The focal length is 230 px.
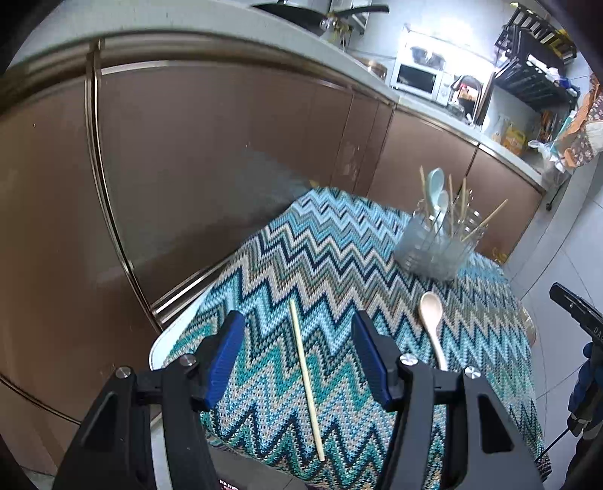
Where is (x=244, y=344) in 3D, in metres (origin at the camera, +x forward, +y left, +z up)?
(0.235, 0.059, -0.099)

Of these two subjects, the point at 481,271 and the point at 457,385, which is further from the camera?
the point at 481,271

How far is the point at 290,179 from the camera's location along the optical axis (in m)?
0.45

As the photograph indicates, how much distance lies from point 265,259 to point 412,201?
3.423 feet

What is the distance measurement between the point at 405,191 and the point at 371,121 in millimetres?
516

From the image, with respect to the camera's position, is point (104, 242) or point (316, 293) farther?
point (316, 293)

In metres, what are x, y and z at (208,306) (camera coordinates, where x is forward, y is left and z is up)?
(0.261, 0.108, -0.063)

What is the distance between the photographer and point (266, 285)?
307 millimetres

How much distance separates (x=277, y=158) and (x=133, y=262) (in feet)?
0.93

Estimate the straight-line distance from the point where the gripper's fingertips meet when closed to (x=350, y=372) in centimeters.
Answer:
15.1

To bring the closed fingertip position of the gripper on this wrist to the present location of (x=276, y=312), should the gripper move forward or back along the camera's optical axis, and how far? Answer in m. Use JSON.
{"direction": "forward", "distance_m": 0.146}

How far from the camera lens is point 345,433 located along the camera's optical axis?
0.18 meters

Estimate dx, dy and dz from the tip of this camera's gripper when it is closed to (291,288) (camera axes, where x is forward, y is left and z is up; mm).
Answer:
(182, 8, -12)

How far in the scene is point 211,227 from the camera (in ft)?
1.08

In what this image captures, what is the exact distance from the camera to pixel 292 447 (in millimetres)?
160

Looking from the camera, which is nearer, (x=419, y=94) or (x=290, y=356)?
(x=290, y=356)

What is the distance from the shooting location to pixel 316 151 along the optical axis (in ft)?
1.58

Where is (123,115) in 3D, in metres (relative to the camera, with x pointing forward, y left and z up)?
(0.132, 0.154, 0.122)

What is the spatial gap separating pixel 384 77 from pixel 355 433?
5.665 ft

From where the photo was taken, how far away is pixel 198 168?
248mm

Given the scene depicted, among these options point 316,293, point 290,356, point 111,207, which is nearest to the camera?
point 111,207

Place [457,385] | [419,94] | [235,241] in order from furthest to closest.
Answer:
1. [419,94]
2. [235,241]
3. [457,385]

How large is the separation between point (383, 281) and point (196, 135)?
338mm

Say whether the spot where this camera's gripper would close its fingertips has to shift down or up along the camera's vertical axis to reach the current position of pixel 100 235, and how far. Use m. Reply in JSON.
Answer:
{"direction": "up", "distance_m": 0.054}

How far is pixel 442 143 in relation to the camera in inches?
33.76

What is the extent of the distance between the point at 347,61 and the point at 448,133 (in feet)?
2.55

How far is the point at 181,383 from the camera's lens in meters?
0.06
